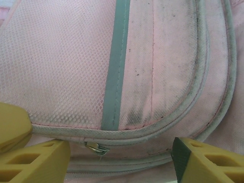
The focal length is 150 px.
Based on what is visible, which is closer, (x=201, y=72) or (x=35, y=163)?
(x=35, y=163)

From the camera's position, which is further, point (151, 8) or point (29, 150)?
point (151, 8)

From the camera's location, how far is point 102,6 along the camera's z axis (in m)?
0.108

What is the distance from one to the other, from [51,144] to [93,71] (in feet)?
0.158

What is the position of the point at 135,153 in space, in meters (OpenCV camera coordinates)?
(0.010, 0.044, 0.104)

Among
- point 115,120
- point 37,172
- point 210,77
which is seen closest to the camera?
point 37,172

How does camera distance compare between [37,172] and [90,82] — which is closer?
[37,172]

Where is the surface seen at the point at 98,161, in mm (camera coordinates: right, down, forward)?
(-16, 49, 104)

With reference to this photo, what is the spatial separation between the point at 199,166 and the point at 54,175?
69 mm

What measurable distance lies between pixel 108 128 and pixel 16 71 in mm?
65

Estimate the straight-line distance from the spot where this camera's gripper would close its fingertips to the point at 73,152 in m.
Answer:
0.034

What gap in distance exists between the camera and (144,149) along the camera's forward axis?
10.3 cm

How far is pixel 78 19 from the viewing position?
10.4 centimetres

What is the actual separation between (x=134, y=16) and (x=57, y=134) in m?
0.091

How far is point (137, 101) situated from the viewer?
92mm

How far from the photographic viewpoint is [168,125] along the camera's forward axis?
0.299 ft

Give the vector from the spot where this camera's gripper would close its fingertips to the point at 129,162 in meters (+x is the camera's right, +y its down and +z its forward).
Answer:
(0.005, 0.017, 0.011)

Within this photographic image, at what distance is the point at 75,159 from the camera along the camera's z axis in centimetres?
10.4

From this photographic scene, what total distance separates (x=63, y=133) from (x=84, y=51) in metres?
0.051

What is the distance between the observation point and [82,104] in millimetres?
88

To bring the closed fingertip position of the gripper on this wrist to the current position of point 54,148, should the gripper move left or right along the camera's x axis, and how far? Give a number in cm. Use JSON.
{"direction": "left", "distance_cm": 3.5}

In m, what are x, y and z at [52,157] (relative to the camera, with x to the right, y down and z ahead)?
(-0.033, 0.032, 0.072)

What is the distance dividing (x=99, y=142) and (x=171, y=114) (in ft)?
0.149

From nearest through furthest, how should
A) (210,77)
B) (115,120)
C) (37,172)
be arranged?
(37,172), (115,120), (210,77)

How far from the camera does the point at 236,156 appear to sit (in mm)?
68

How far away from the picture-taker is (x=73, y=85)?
0.090 metres

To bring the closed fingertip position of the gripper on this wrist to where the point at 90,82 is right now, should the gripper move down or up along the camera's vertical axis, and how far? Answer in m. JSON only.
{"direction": "up", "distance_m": 0.039}
